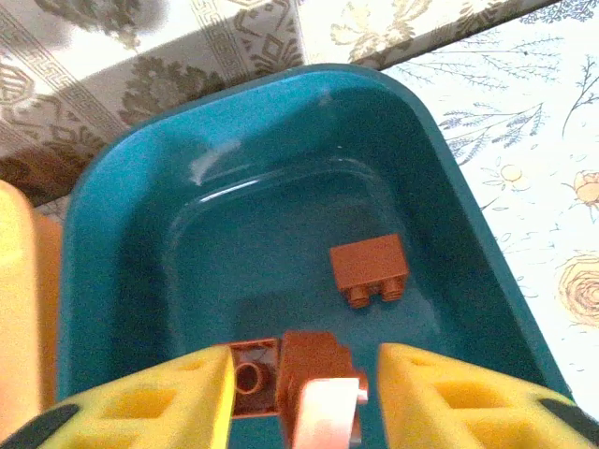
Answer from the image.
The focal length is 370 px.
how far away is pixel x=545, y=74 from the teal tray at x=122, y=234
Measure in cm. A rough figure will do. Answer: 26cm
Report the depth value at the teal tray at x=122, y=234. Measure in cm. A rough figure will do. Answer: 18cm
Camera-wise, pixel x=28, y=235 or pixel x=545, y=74, which is closer? Answer: Pixel x=28, y=235
